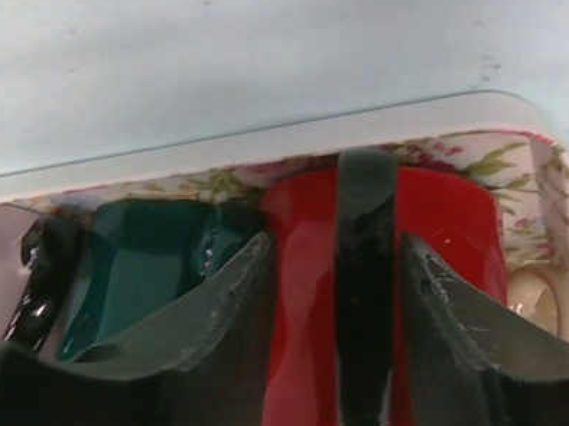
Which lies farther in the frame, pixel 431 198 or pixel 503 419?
pixel 431 198

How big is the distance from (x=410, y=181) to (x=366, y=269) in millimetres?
41

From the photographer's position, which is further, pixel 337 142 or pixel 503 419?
pixel 337 142

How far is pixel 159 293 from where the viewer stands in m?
0.198

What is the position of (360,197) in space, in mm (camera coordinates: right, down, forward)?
(18, -4, 133)

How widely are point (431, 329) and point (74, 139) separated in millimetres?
143

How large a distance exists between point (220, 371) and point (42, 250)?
0.156 metres

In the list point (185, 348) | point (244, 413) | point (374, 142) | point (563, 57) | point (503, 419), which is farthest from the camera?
point (374, 142)

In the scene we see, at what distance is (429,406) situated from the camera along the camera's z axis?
93 mm

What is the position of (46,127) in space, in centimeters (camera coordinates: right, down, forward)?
(-7.5, -2.7, 18.6)

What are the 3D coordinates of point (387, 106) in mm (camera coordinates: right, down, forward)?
(29, -30, 155)

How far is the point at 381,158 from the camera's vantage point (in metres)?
0.140

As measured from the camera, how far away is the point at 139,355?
0.240 ft

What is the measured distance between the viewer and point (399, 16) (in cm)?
12.4

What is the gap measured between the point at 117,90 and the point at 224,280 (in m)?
0.081

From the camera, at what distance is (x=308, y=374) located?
15.3cm

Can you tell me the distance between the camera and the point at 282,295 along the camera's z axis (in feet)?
0.542

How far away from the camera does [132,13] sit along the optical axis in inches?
5.26

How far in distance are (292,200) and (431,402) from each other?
93 mm

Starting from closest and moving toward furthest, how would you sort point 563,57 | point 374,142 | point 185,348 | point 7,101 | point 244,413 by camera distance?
point 185,348, point 244,413, point 563,57, point 374,142, point 7,101

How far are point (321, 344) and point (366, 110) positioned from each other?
0.066 meters

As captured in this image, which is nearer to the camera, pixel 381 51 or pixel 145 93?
pixel 381 51

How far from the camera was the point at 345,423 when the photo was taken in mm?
136
